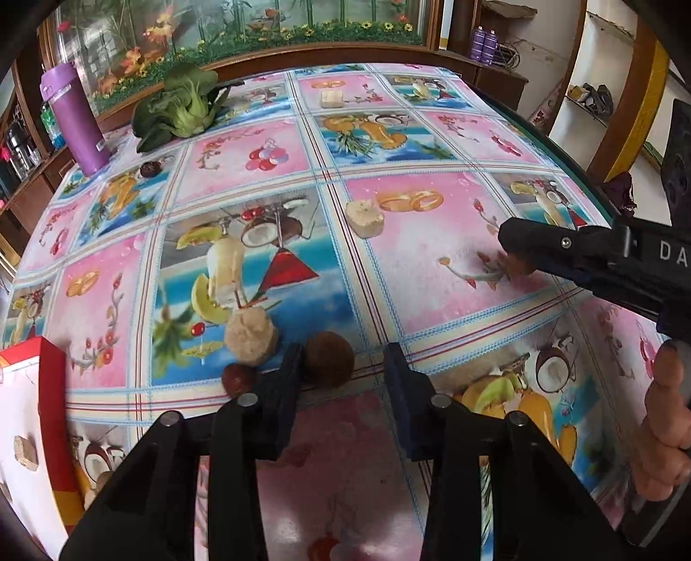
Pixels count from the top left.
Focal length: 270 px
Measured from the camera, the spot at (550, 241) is 9.1 cm away.
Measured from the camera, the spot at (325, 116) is 27.1 cm away.
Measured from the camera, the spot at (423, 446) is 6.3 cm away.
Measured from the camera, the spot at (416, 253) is 16.1 cm away.
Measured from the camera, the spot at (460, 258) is 16.1 cm away.
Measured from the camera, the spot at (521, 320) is 13.7 cm away.
